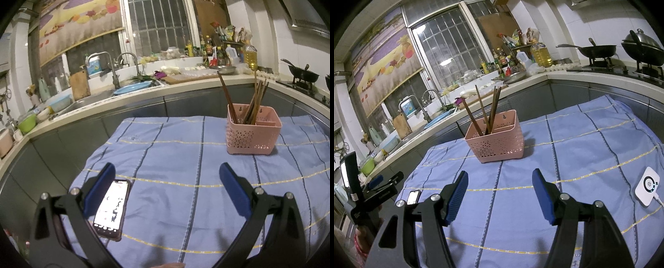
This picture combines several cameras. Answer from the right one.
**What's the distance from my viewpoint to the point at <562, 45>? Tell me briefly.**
18.9 inches from the camera.

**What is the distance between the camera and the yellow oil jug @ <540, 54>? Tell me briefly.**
Roughly 35.5 inches from the viewpoint.

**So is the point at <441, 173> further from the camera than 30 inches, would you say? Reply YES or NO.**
NO

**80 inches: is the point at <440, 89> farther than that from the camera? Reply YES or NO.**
NO

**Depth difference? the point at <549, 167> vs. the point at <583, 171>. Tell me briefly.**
2.2 inches.

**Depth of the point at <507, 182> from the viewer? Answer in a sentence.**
The point at <507, 182> sits about 12.7 inches away.

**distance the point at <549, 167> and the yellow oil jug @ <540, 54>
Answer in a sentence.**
It comes to 41.9 inches.

